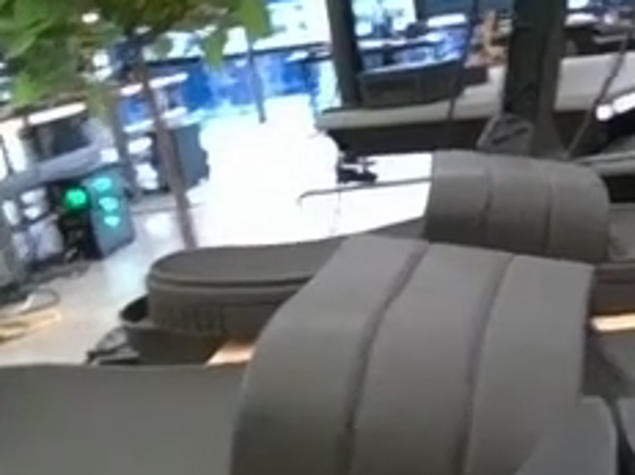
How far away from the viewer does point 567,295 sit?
0.22 meters

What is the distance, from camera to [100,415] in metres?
0.27

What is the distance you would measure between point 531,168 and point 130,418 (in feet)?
0.62

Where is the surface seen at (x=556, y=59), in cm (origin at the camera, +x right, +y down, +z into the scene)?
(18.6, -14.0, 68.1)

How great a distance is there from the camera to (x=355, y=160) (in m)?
1.37

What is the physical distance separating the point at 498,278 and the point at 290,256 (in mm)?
205

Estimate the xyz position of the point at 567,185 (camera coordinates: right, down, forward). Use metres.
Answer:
(0.101, -0.022, 0.352)

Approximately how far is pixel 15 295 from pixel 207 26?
389.8cm

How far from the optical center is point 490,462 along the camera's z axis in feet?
0.58

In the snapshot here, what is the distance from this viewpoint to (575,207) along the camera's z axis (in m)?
0.34

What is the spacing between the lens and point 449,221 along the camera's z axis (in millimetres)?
359

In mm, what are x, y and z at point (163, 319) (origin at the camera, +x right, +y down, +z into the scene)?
(-65, 37, 418)

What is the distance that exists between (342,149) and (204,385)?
111.1cm

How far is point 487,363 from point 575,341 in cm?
2.3

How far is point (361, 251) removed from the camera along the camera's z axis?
0.25 metres

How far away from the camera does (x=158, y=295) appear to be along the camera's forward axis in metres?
0.41

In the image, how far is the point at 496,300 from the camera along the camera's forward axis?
0.706 feet

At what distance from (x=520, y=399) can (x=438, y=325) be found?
0.03 metres
